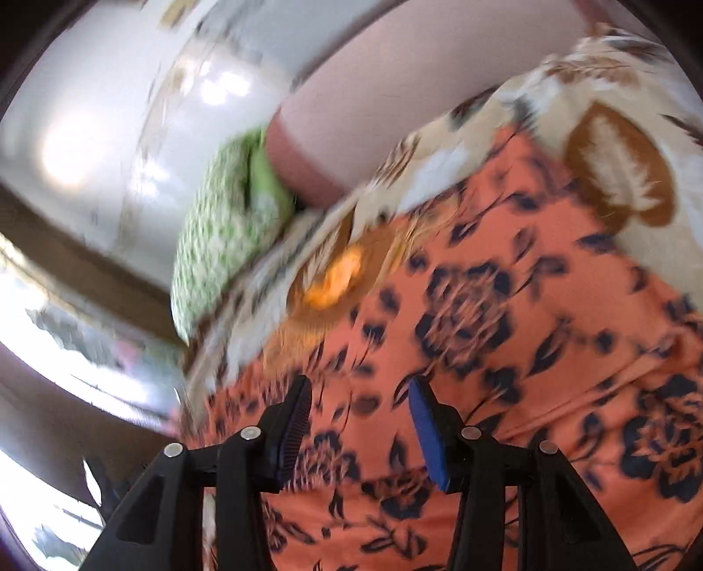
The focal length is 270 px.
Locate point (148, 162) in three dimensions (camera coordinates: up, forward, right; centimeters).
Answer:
(50.5, 61.6, -71.5)

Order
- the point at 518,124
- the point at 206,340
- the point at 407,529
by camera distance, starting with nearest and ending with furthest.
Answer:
the point at 407,529 → the point at 518,124 → the point at 206,340

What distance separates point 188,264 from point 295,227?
0.919 ft

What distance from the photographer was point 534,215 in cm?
13.1

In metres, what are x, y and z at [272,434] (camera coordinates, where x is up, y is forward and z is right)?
(-0.042, 0.082, -0.029)

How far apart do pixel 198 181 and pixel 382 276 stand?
2.731 feet

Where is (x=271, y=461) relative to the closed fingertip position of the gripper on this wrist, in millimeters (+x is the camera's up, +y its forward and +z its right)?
(-11, -57, -28)

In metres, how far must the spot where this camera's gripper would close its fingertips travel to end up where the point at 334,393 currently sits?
0.085

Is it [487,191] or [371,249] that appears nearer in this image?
[487,191]

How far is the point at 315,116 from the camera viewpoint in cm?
37.3

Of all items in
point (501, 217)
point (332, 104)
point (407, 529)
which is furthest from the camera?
point (332, 104)

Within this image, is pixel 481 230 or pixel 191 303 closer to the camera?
pixel 481 230

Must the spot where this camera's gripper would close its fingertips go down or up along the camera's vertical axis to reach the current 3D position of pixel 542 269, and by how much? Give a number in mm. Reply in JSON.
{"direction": "up", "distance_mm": 59}

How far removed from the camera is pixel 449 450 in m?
0.072

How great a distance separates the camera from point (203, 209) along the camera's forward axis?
0.471 metres

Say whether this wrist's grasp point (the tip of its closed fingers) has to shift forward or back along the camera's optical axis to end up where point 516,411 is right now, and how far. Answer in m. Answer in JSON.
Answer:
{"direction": "back", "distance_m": 0.024}

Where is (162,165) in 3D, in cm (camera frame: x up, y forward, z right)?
(48.7, 63.8, -65.4)

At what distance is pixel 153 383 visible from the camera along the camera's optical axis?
2.671ft

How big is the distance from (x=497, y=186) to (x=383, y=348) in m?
0.146

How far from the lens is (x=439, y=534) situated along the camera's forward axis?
101 mm

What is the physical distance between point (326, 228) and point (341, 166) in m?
0.123

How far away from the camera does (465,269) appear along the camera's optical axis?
0.551ft

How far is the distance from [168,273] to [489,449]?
1342mm

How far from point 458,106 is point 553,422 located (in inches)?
16.19

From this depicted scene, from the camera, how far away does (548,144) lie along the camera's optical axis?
0.520 ft

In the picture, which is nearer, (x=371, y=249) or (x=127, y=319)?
(x=371, y=249)

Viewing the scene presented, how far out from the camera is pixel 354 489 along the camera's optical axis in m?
0.155
